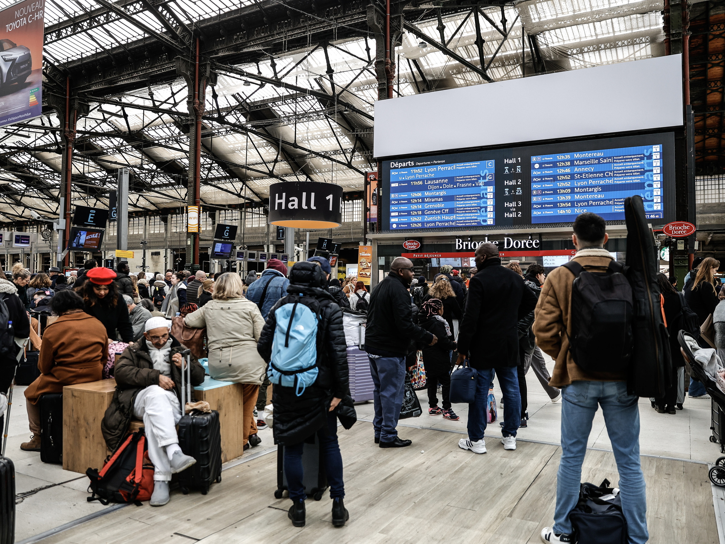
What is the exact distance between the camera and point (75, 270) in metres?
15.3

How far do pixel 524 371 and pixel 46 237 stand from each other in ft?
114

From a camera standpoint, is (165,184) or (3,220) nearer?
(165,184)

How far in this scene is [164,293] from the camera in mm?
12495

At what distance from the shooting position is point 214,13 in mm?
17789

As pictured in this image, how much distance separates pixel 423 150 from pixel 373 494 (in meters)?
9.27

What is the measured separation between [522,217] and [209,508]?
8834mm

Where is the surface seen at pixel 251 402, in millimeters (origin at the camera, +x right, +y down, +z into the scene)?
(-966, 1139, 4587)

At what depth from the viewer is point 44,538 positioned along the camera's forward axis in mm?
2964

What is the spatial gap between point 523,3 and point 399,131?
15.0ft

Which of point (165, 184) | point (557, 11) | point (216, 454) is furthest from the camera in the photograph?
point (165, 184)

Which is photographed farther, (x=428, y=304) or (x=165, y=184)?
(x=165, y=184)

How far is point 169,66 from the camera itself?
1895 cm

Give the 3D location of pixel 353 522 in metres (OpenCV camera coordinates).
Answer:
(-0.06, 1.53, 3.22)

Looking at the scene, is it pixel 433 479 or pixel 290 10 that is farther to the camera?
pixel 290 10

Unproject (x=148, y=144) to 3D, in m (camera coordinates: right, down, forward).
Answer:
(-10.53, -6.28, 25.84)

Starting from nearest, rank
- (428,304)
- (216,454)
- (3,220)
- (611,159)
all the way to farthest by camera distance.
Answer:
(216,454) → (428,304) → (611,159) → (3,220)

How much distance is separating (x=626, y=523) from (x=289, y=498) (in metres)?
2.05

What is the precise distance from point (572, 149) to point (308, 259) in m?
8.22

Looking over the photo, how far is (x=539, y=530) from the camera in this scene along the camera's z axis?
312 cm

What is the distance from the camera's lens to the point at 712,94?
69.8 ft

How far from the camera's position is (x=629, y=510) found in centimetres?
269

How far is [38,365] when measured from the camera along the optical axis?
4.38 metres
